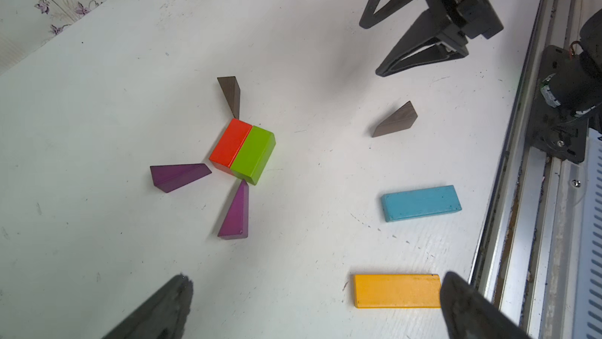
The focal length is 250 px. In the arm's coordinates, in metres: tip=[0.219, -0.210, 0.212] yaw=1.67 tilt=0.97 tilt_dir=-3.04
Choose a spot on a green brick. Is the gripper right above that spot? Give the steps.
Green brick: pixel (251, 159)
Spot straight below the gripper: (317, 288)
Error right in the image ≈ -0.078 m
Error up in the image ≈ 0.127 m
Image right, in the arm's axes = (cos(yaw), sin(yaw)) = (cos(1.67), sin(1.67)) = (-0.099, 0.995)
Image up, in the arm's axes = (-sin(yaw), cos(yaw)) = (-0.995, -0.099)
Move = error right × image right + error up × image up = -0.078 × (-0.099, 0.995) + 0.127 × (-0.995, -0.099) = (-0.119, -0.090) m
Goal = tip + move = (0.219, -0.210) + (-0.119, -0.090) = (0.100, -0.300) m
Distance to move = √((-0.119)² + (-0.090)²) = 0.149 m
Lined up (within 0.02 m)? 0.149 ≥ 0.02, so no
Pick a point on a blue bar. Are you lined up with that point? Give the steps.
Blue bar: pixel (426, 201)
Spot straight below the gripper: (317, 288)
Error right in the image ≈ 0.131 m
Error up in the image ≈ 0.084 m
Image right, in the arm's axes = (cos(yaw), sin(yaw)) = (cos(1.67), sin(1.67)) = (-0.099, 0.995)
Image up, in the arm's axes = (-sin(yaw), cos(yaw)) = (-0.995, -0.099)
Move = error right × image right + error up × image up = 0.131 × (-0.099, 0.995) + 0.084 × (-0.995, -0.099) = (-0.097, 0.122) m
Goal = tip + move = (0.219, -0.210) + (-0.097, 0.122) = (0.122, -0.088) m
Distance to move = √((-0.097)² + 0.122²) = 0.156 m
Lined up (within 0.02 m)? 0.156 ≥ 0.02, so no
